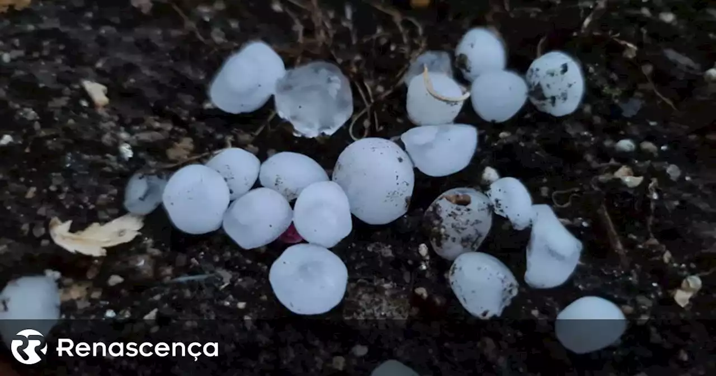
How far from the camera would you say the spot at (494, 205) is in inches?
roughly 6.9 inches

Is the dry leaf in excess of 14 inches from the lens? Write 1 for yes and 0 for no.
0

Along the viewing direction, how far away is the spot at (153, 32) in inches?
roughly 7.2 inches

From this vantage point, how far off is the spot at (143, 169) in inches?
roughly 7.1 inches

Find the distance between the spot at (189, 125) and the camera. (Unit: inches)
roughly 7.1 inches

